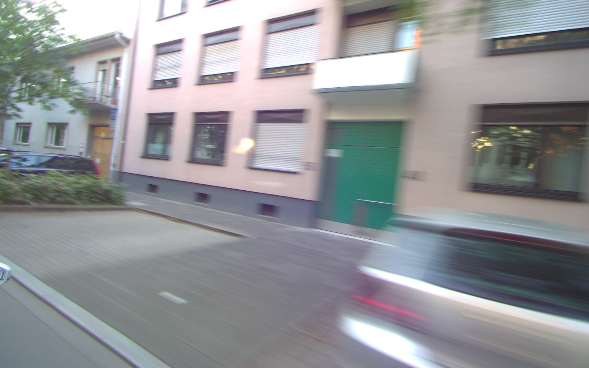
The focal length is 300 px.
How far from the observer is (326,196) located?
9.84 meters

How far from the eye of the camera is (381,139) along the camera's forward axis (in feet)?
27.6

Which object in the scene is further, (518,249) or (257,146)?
(257,146)

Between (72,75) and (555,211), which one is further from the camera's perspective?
(72,75)

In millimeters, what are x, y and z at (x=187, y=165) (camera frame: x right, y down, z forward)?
(-4325, -1033, 12100)

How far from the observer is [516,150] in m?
11.2

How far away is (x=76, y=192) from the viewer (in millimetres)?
9130

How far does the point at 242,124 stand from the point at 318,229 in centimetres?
449

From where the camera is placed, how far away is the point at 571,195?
20.4 ft

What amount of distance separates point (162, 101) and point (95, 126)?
623 centimetres

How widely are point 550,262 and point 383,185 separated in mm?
6798

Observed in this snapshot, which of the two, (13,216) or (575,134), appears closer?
(575,134)

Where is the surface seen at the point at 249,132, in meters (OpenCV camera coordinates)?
(-1.61, -2.01, 10.54)

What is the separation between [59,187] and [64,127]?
14.3 meters

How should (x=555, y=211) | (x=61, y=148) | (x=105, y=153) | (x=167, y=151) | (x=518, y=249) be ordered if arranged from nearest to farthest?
(x=518, y=249), (x=555, y=211), (x=167, y=151), (x=105, y=153), (x=61, y=148)

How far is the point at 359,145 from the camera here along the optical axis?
28.8 ft

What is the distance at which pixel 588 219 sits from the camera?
19.5 feet

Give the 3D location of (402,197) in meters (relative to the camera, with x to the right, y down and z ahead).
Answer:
(2.73, 0.12, 7.74)

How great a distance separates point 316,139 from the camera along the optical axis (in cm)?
913

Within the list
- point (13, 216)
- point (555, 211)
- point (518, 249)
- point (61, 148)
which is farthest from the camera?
point (61, 148)

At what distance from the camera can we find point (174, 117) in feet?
42.2

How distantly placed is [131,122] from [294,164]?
928 cm

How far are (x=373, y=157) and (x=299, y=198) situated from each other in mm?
2492
